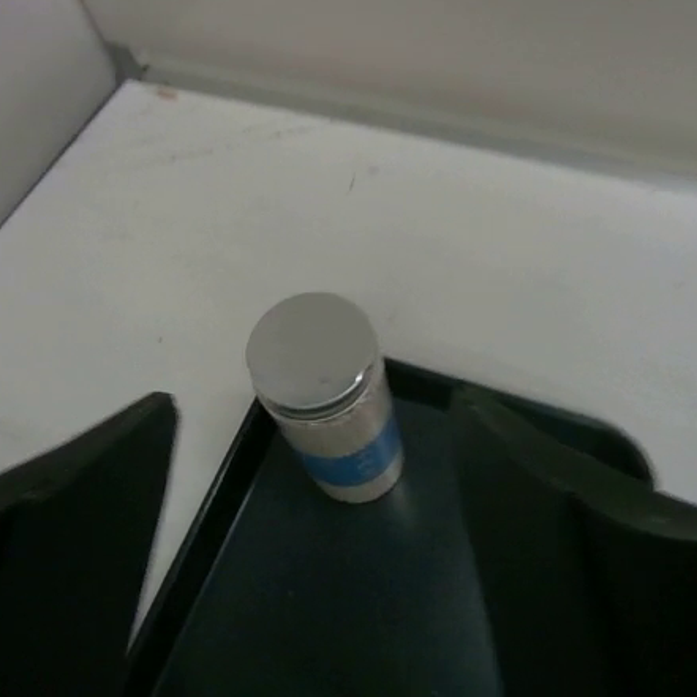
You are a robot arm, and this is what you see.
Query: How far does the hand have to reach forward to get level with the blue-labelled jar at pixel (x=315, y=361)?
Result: Roughly 78mm
